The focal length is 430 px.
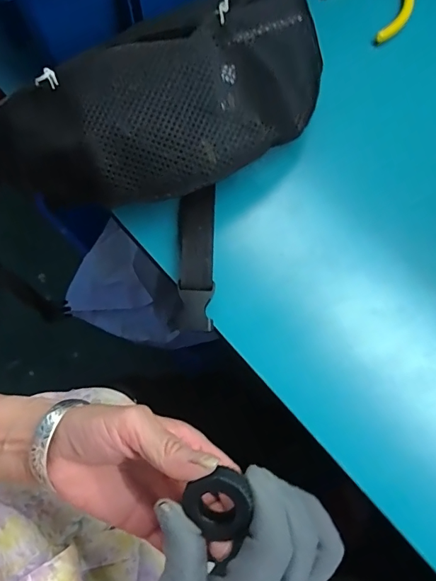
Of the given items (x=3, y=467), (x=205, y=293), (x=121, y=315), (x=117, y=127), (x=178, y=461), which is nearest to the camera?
(x=178, y=461)

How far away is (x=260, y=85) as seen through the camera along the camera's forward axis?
34.7 centimetres

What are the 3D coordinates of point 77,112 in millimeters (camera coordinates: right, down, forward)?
(-97, -120, 306)

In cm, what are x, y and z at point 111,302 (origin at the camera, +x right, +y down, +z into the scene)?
(-20.3, 2.5, 80.6)

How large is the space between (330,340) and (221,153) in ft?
0.53

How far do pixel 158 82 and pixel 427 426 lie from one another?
0.31 metres

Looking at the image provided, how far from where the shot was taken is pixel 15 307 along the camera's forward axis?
56.1 cm

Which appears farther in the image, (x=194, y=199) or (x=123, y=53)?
(x=194, y=199)

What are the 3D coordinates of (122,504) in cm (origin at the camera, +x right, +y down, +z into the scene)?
(-6.0, 13.4, 25.1)

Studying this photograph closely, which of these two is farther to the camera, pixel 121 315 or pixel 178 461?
pixel 121 315

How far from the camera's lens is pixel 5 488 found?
1.061 ft

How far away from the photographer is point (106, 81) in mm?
306

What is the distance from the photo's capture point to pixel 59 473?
243 millimetres

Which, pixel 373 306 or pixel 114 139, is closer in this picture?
pixel 114 139

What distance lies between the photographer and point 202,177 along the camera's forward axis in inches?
12.90

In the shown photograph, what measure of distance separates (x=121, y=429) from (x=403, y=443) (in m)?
0.20

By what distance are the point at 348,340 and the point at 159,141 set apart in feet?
0.66

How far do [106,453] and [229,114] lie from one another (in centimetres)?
24.8

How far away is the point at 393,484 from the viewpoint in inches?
11.64

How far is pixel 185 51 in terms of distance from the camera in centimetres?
32.5

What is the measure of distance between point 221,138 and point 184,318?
132 millimetres

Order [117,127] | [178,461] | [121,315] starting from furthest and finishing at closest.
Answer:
[121,315] > [117,127] > [178,461]

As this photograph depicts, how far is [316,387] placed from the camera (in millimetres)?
328
